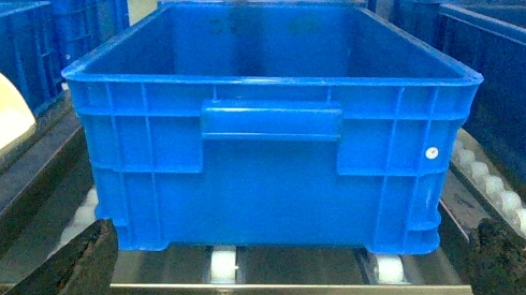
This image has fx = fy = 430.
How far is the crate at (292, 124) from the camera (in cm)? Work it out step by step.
Physical size ≈ 29.6 cm
Edge pixels: (81, 121), (460, 128)
Size in the image = √((460 - 81)² + (128 - 121)²) = 379 px
Depth = focal length × physical size / size in the image = 430 × 29.6 / 379 = 33.6 cm
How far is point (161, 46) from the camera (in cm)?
63.4
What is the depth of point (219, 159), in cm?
34.3
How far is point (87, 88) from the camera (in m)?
0.322
